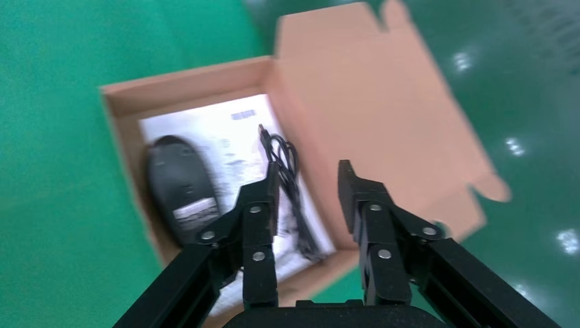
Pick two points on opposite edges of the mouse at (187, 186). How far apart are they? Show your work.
Real size ≈ 5.5 cm
Opposite edges: (154, 199), (210, 178)
Size in the image = √((210 - 154)² + (199 - 178)²) = 60 px
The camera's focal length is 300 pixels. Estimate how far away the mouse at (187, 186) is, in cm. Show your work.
Distance from the camera = focal length · real size / size in the image = 300 · 5.5 / 60 = 27.5 cm
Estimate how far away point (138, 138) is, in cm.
30.1
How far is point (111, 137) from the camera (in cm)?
30.1
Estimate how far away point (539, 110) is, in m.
0.600
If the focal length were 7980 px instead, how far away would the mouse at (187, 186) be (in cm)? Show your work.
Distance from the camera = focal length · real size / size in the image = 7980 · 5.5 / 60 = 731.5 cm
